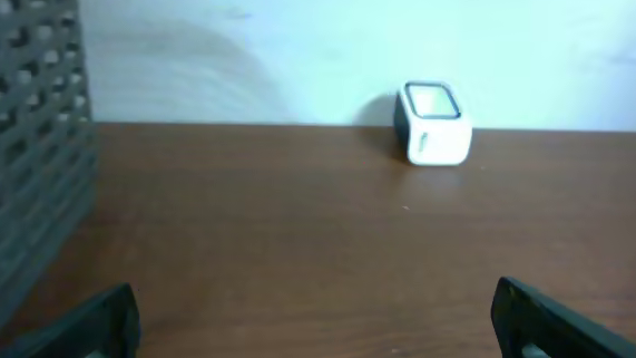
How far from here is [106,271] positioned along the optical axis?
0.306 meters

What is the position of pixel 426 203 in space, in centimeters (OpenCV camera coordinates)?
(13.0, 2.9, 43.8)

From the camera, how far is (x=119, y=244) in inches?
13.17

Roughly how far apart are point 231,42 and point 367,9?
214mm

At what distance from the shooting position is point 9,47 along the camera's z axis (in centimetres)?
22.0

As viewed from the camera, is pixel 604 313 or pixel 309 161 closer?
pixel 604 313

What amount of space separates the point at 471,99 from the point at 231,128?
41.8cm

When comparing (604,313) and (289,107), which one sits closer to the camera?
(604,313)

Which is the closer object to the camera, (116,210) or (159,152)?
(116,210)

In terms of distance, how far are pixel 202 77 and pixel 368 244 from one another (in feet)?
1.266

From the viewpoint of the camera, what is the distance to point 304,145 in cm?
54.3

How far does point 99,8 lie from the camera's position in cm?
50.7

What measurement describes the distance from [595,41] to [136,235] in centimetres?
75.0

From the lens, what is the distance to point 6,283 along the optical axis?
9.86 inches

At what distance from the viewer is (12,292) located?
263mm

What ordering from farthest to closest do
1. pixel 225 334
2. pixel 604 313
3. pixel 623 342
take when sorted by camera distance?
pixel 604 313 → pixel 225 334 → pixel 623 342

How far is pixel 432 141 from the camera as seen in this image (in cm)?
50.5

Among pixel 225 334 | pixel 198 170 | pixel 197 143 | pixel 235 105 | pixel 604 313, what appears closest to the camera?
pixel 225 334

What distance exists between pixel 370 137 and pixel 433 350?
37.0 cm

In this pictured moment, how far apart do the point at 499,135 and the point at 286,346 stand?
0.542 m

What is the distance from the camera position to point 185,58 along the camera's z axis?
1.817 feet

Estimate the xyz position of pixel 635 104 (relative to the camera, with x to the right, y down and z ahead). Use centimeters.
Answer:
(59.3, -13.9, 66.4)

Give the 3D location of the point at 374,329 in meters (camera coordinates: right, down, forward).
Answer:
(0.044, 0.116, 0.282)
